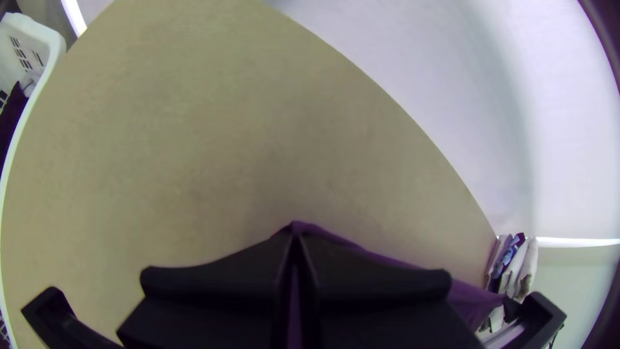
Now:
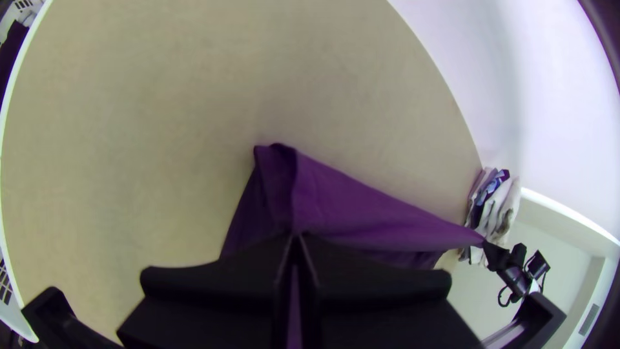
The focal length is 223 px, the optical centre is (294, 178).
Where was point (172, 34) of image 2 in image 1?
[156, 181]
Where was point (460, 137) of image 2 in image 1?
[474, 222]
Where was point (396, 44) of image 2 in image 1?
[406, 153]
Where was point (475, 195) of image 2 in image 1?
[492, 269]
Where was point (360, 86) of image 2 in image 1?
[369, 216]
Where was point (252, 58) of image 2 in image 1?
[248, 210]
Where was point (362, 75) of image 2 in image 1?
[372, 204]
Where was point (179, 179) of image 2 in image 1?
hidden
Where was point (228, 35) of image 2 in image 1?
[219, 184]
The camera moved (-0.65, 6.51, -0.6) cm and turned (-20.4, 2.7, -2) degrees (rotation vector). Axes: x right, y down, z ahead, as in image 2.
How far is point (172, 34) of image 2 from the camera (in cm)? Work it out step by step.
Match in image 1: (156, 181)
Lens distortion: too large to triangulate
Estimated depth ≈ 12.8 cm
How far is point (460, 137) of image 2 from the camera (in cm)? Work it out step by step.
Match in image 1: (474, 222)
Lens distortion: too large to triangulate
Estimated depth ≈ 39.2 cm
